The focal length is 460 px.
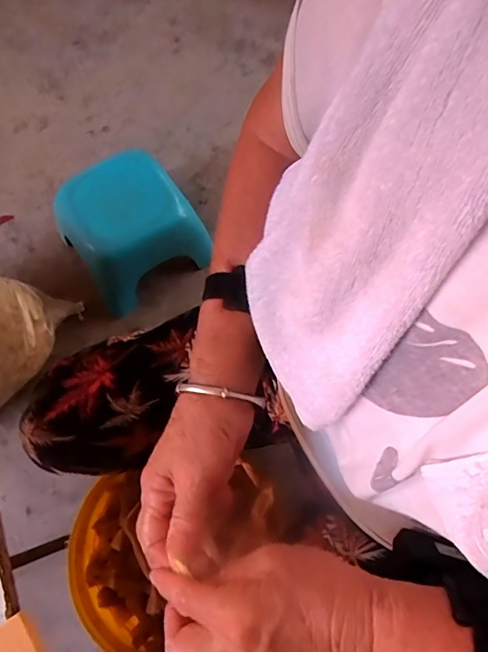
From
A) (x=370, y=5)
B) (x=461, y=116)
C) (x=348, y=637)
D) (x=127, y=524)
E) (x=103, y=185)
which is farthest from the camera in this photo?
(x=103, y=185)

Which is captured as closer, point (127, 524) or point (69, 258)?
point (127, 524)

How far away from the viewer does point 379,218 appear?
209 mm

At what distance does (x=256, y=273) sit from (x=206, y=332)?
0.206ft

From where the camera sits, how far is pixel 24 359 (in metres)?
0.77

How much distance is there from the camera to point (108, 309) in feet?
2.86

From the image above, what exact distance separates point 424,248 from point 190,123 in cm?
94.5

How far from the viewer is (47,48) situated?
3.578ft

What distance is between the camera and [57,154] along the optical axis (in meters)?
1.00

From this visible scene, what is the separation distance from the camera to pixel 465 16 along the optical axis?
151 mm

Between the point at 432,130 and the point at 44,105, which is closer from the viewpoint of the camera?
the point at 432,130

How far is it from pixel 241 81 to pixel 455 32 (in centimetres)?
105.1

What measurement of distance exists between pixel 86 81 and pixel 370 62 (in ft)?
3.50

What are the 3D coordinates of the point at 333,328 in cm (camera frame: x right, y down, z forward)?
(5.3, 0.1, 27.3)

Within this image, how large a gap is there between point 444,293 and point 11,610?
33.6cm

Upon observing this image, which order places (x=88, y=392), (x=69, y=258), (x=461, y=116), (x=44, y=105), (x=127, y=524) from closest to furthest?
1. (x=461, y=116)
2. (x=88, y=392)
3. (x=127, y=524)
4. (x=69, y=258)
5. (x=44, y=105)

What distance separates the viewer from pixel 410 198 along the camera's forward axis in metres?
0.20

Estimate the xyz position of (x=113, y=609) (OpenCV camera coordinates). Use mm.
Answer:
(-163, 354, 578)

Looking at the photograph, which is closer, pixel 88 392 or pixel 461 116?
pixel 461 116

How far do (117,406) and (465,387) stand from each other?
1.154ft

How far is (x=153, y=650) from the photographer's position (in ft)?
1.73

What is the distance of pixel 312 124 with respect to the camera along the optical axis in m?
0.30

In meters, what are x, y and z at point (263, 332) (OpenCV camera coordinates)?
(0.013, 0.005, 0.322)
